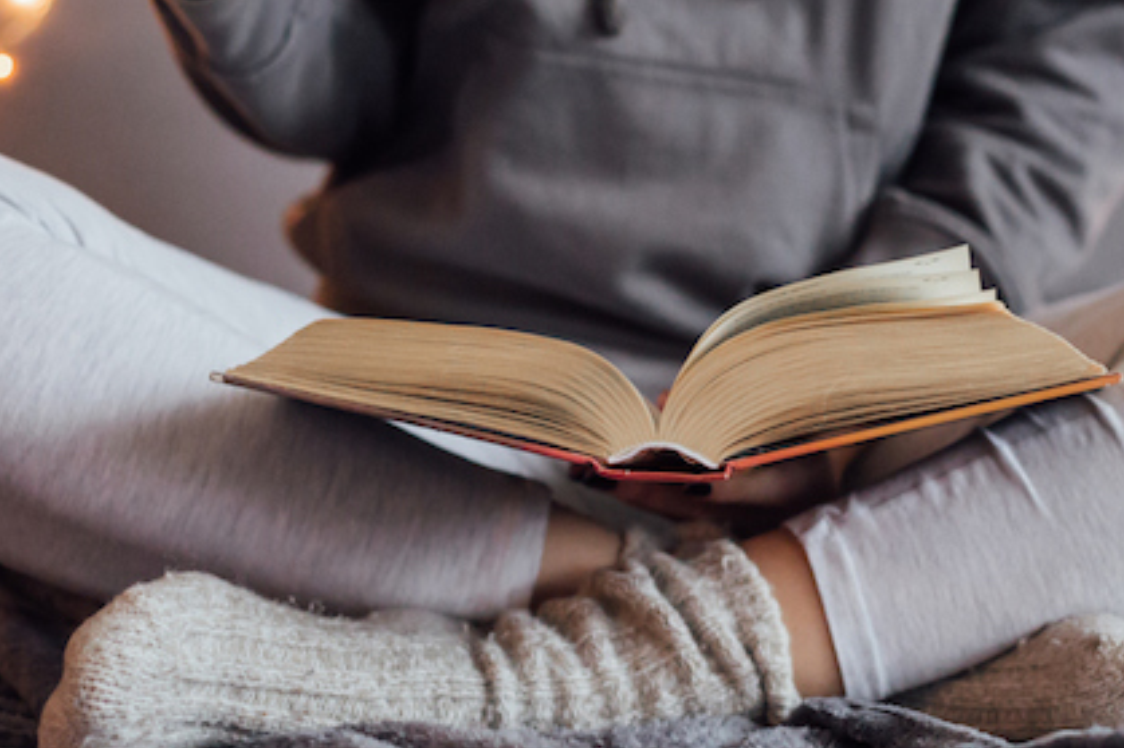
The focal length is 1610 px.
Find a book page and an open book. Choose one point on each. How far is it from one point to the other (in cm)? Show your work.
Book page: pixel (859, 374), depth ≈ 48.6 cm
Open book: pixel (714, 392), depth ≈ 50.1 cm
Gap across the image ≈ 4.4 cm
Depth gap = 50.1 - 48.6 = 1.5 cm
Distance = sqrt(gap across the image^2 + depth gap^2) = sqrt(4.4^2 + 1.5^2) = 4.6 cm
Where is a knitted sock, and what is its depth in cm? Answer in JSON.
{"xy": [414, 660], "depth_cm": 52.2}
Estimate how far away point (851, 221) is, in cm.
78.0
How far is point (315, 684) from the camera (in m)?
0.512
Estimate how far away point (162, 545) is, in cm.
55.0
